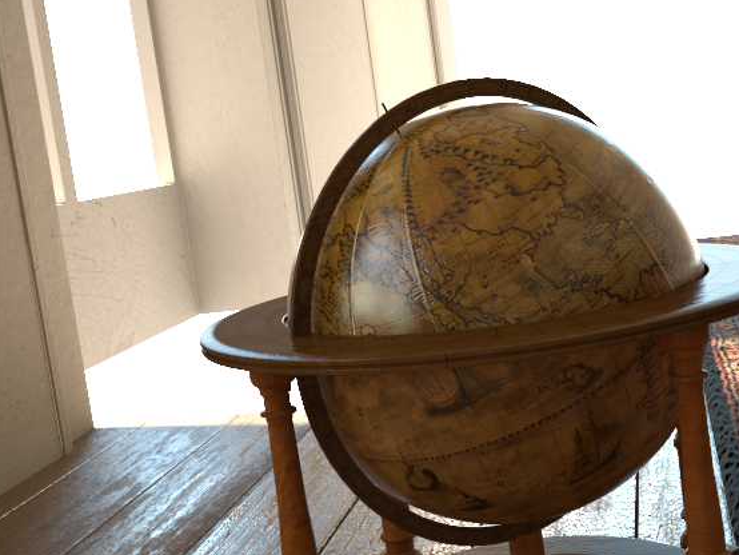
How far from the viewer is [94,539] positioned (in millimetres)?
4476

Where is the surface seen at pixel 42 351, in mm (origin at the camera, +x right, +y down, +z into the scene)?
(-1558, 352, 5779)

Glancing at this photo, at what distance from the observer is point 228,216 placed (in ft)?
33.2

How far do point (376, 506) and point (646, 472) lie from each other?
211cm

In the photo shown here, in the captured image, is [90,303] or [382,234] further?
[90,303]

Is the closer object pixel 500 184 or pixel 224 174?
pixel 500 184

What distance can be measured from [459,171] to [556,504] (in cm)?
70

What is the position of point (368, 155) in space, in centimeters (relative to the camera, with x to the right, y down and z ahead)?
(0, -25, 238)

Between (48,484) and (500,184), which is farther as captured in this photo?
(48,484)

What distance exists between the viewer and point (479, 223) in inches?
85.4

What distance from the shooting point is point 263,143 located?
32.6 ft

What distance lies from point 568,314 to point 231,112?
319 inches

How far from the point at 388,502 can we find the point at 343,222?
0.59 meters

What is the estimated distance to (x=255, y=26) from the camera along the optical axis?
32.2 feet

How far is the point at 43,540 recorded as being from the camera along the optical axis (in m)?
4.56

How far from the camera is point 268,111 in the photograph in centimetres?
989

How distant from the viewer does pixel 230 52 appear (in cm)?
989

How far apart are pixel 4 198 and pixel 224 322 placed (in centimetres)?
328

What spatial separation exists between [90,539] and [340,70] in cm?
803

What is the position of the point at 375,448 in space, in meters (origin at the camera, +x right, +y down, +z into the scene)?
(0.01, 0.33, 2.32)

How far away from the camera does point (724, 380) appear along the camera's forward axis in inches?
210

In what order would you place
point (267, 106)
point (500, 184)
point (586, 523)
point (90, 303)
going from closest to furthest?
1. point (500, 184)
2. point (586, 523)
3. point (90, 303)
4. point (267, 106)

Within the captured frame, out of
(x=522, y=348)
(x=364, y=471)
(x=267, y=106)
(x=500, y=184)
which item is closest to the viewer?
(x=522, y=348)
